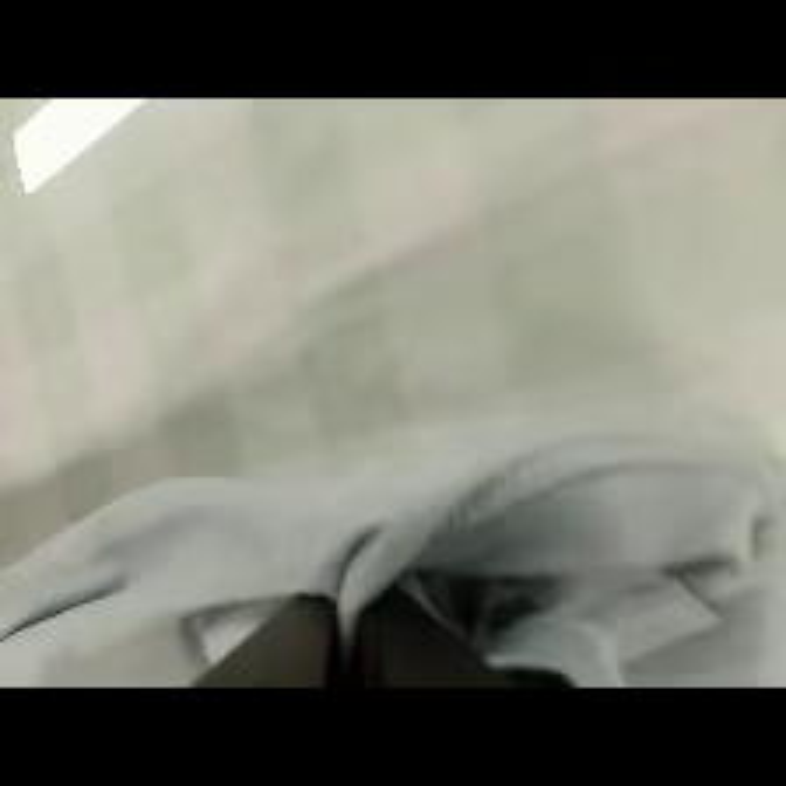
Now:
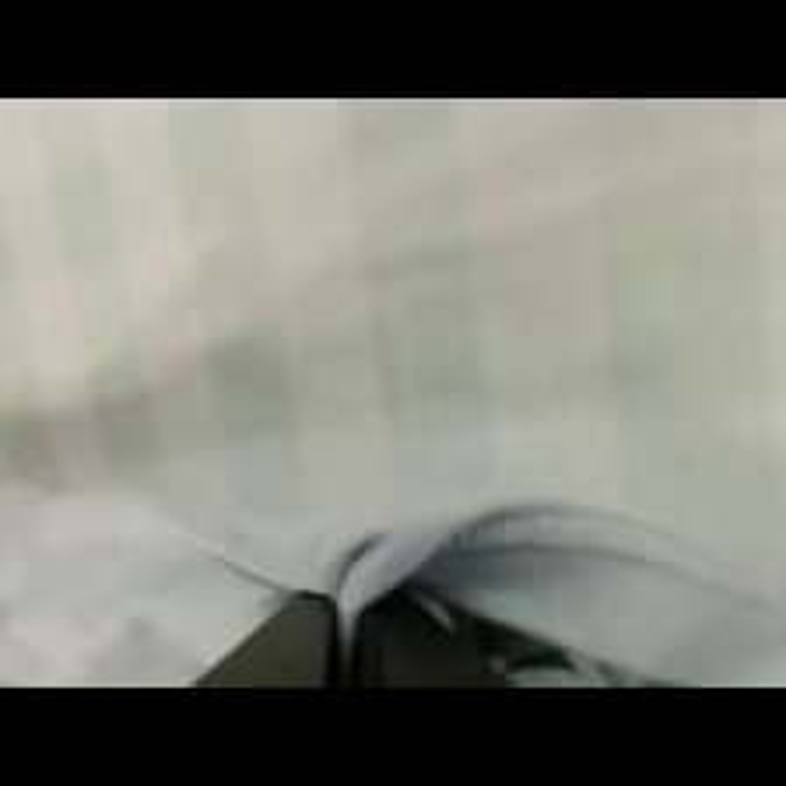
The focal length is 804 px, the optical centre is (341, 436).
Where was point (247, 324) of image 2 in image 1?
[197, 376]
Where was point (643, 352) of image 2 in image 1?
[549, 340]
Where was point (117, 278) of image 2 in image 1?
[78, 353]
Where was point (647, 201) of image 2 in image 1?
[531, 205]
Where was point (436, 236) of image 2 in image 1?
[356, 266]
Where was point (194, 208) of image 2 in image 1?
[143, 277]
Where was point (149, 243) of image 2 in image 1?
[105, 316]
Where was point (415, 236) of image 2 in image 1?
[338, 269]
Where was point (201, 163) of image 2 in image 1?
[146, 235]
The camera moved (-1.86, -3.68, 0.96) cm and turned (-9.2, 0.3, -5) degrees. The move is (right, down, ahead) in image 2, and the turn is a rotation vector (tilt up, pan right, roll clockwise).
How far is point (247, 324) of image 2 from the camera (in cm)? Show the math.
In image 1: (197, 376)
Lens distortion: small
Without the rotation = (197, 376) rotated by (9.2, -0.3, 5) degrees = (200, 230)
Parallax in y = 230 - 324 = -94 px
Pixels from centre = 230 - 436 = -206 px
Depth = (focal length * move down - pixels from centre * move ahead) / parallax = (804 * (-3.68) - (-206) * 0.96) / (-94) = (-2958.72 - (-197.76)) / (-94) = -2760.96 / (-94) = 29.4 cm
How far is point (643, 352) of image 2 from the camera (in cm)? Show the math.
In image 1: (549, 340)
Lens distortion: small
Without the rotation = (549, 340) rotated by (9.2, -0.3, 5) degrees = (564, 225)
Parallax in y = 225 - 352 = -127 px
Pixels from centre = 225 - 436 = -211 px
Depth = (focal length * move down - pixels from centre * move ahead) / parallax = (804 * (-3.68) - (-211) * 0.96) / (-127) = (-2958.72 - (-202.56)) / (-127) = -2756.16 / (-127) = 21.7 cm
